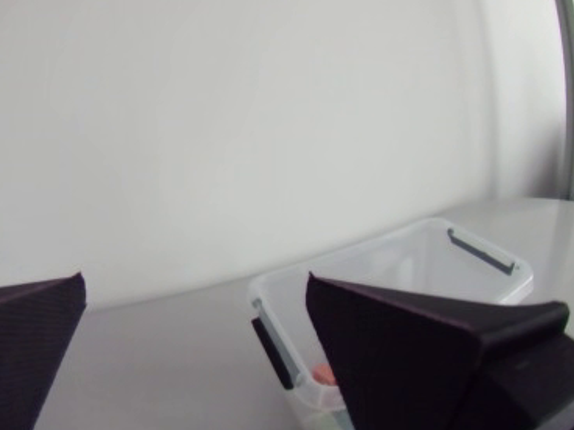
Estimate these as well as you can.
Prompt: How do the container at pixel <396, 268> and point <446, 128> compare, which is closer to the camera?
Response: Closer: the container at pixel <396, 268>

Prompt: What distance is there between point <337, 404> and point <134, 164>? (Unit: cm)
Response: I'd say 51.0 centimeters.

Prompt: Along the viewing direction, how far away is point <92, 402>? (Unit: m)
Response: That's 0.406 meters.

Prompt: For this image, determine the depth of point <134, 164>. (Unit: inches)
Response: It's roughly 22.6 inches from the lens.

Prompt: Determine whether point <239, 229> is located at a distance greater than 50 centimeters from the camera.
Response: yep

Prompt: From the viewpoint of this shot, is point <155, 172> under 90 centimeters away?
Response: yep

